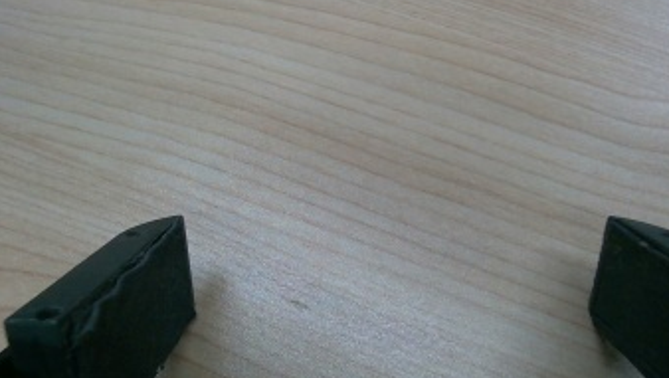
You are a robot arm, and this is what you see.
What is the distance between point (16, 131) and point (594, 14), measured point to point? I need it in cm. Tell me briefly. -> Somewhere around 18.0 cm.
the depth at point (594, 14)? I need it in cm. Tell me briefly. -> 14.0 cm.
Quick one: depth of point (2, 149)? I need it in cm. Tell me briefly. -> 12.2 cm, roughly.
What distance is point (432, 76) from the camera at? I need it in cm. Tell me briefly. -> Roughly 12.9 cm.
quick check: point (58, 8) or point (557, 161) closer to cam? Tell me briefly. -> Should be point (557, 161).
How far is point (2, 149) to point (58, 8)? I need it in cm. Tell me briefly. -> Around 5.7 cm.
